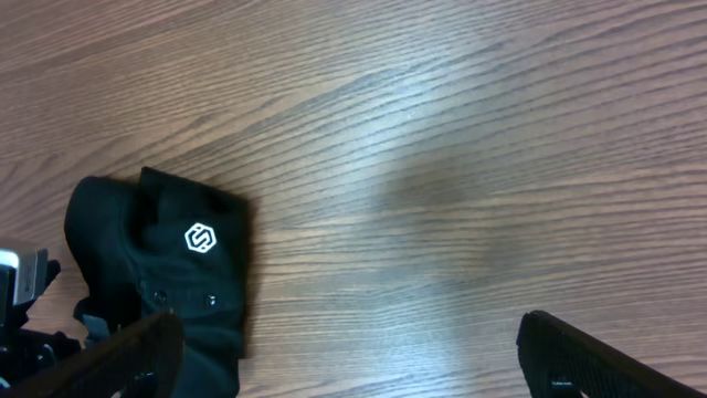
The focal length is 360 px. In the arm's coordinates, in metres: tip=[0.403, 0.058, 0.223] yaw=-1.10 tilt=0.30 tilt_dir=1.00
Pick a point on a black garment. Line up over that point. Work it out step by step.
Black garment: pixel (148, 275)
Where the gripper would land: (391, 192)
Error right in the image: about -0.214 m
Error up in the image: about -0.075 m
Image right, in the arm's axes = (cos(yaw), sin(yaw)) = (cos(-1.10), sin(-1.10)) = (0.454, -0.891)
Image up, in the arm's axes = (-sin(yaw), cos(yaw)) = (0.891, 0.454)
Move = error right * image right + error up * image up = -0.214 * (0.454, -0.891) + (-0.075) * (0.891, 0.454) = (-0.164, 0.157) m
Goal = tip + move = (0.403, 0.058) + (-0.164, 0.157) = (0.239, 0.215) m
Distance to move = sqrt((-0.164)^2 + 0.157^2) = 0.227 m
Already lined up (within 0.02 m)? 0.227 >= 0.02, so no
